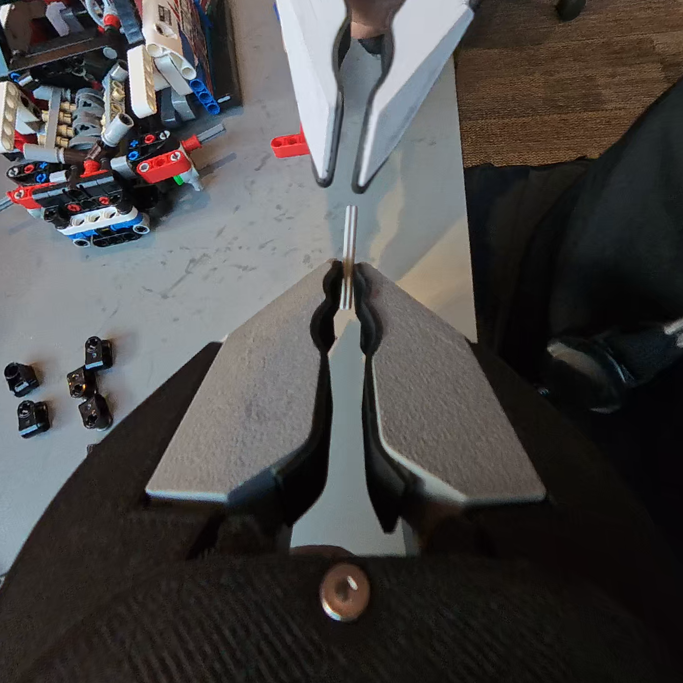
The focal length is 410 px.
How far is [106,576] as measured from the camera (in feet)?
0.192

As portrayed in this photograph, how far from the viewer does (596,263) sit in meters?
0.179

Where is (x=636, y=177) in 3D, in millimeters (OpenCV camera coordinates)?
(127, -71, 168)

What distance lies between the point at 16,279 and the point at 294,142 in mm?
162

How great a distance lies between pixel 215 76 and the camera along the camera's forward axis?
227 millimetres

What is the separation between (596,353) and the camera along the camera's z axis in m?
0.149

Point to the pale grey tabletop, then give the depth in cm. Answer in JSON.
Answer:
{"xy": [18, 308], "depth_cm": 21.1}

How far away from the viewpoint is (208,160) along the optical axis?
22.1 centimetres

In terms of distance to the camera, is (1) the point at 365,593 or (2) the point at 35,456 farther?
(2) the point at 35,456

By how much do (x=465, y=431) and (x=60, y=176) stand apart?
0.731 feet

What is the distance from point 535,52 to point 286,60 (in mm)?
1162

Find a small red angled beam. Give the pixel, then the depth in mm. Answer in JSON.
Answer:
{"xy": [288, 146], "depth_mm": 206}

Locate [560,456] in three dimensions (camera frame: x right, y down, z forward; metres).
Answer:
(0.037, 0.019, 0.072)

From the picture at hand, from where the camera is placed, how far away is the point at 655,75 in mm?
966

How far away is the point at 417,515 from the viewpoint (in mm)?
73

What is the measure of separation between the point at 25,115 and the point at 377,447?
0.259 meters

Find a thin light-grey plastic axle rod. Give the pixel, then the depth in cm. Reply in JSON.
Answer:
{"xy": [349, 238], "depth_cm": 14.6}

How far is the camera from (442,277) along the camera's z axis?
181 mm
